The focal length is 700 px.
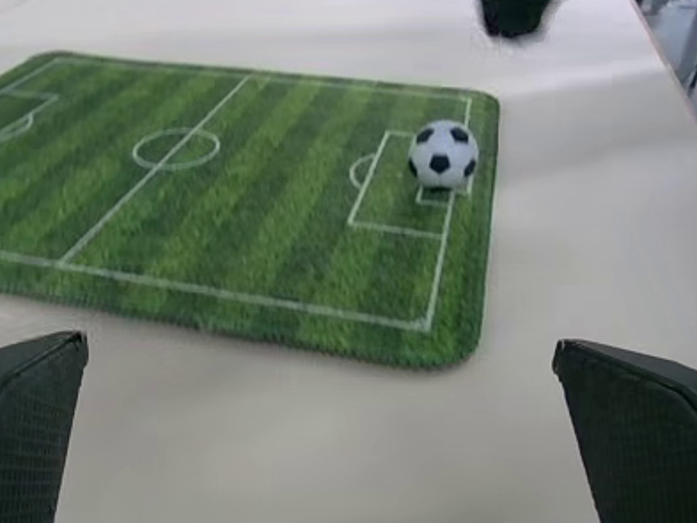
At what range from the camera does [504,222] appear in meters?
0.232

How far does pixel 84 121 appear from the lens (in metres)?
0.286

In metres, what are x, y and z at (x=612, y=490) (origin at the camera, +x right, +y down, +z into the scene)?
(0.033, 0.029, 0.090)

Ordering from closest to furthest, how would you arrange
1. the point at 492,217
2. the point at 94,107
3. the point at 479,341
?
1. the point at 479,341
2. the point at 492,217
3. the point at 94,107

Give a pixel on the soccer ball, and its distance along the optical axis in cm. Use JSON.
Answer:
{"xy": [446, 151], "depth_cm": 23.6}

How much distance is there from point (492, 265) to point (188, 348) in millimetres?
93

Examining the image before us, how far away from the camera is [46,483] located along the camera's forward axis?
3.15 inches

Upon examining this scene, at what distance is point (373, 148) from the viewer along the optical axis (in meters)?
0.274

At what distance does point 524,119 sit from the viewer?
0.310 m

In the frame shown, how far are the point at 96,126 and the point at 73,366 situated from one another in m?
0.211

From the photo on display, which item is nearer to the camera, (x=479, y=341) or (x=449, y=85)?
(x=479, y=341)

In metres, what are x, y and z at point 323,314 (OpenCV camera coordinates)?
(-0.007, 0.014, 0.183)

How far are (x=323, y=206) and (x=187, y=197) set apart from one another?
0.046 meters

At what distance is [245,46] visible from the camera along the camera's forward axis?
37.5cm

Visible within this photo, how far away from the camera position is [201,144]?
26.9cm

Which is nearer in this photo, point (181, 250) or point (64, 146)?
point (181, 250)

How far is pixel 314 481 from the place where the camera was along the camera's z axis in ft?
0.449

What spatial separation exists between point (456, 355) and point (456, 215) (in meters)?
0.070
